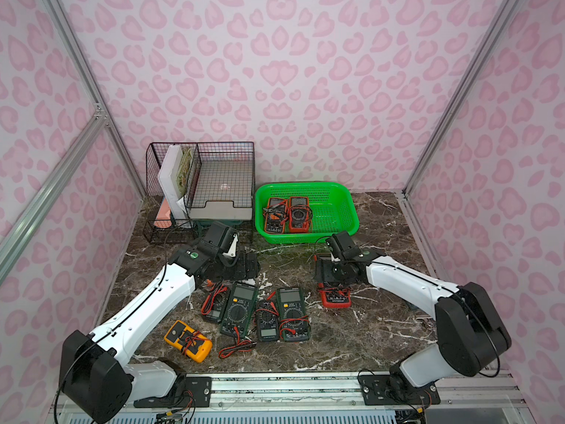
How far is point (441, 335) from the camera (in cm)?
46.7
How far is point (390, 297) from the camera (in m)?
0.92
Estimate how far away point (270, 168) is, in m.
1.18
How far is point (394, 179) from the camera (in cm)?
122.8
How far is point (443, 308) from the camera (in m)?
0.45
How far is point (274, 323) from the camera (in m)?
0.83
